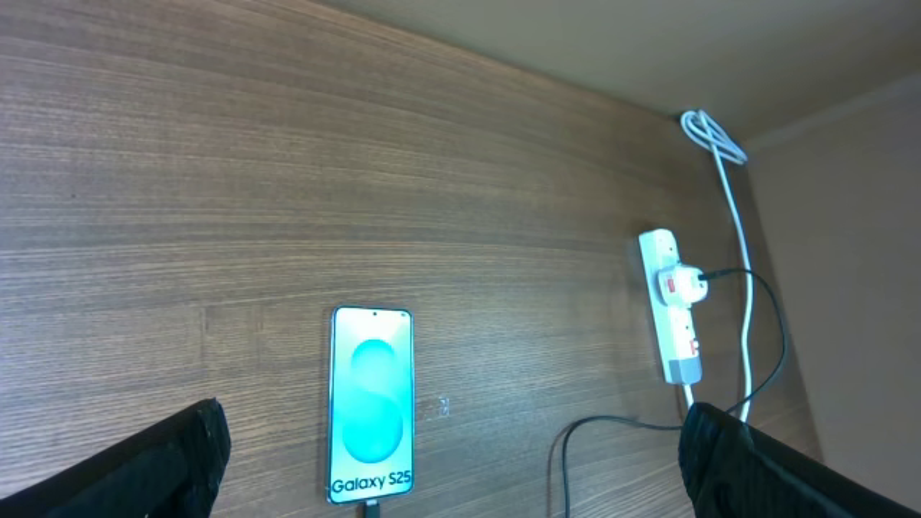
The phone sits 11.4 in from the gripper's fingertips.
